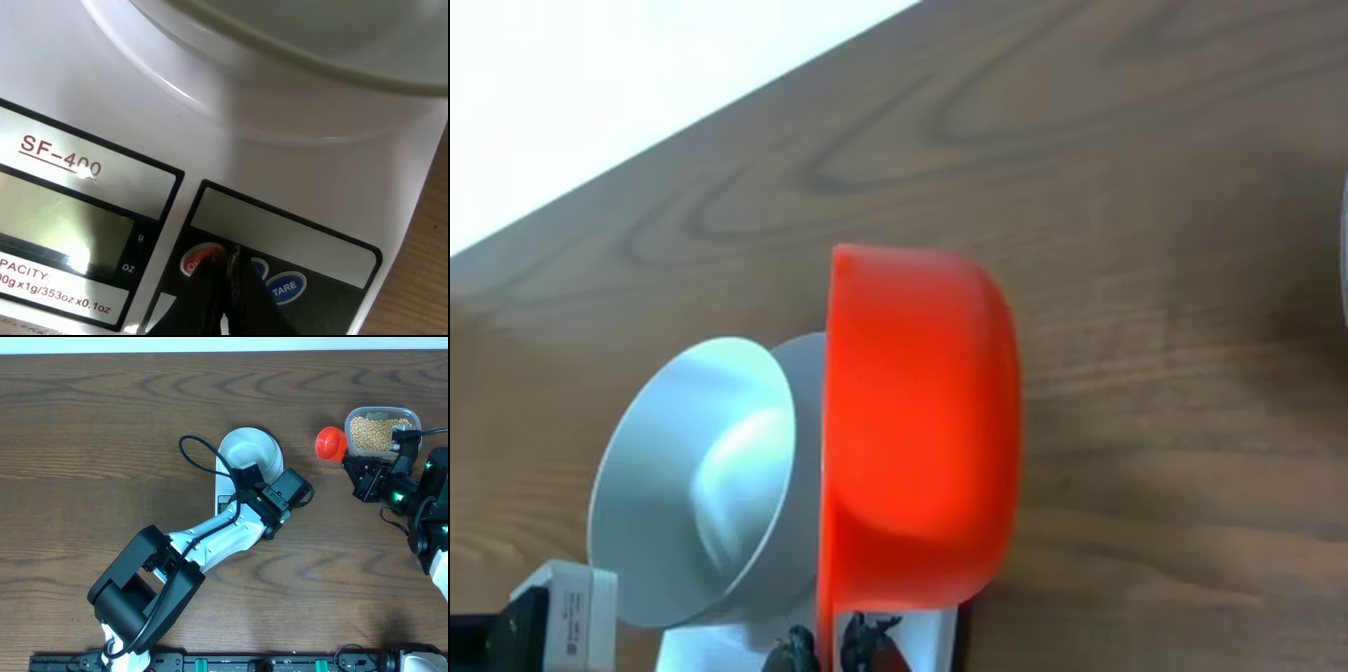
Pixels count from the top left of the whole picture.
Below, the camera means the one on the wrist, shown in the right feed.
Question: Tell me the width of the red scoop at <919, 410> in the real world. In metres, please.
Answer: roughly 0.024m

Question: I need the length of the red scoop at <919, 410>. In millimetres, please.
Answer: Somewhere around 47mm.

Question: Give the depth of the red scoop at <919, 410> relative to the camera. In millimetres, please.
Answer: Its depth is about 91mm.

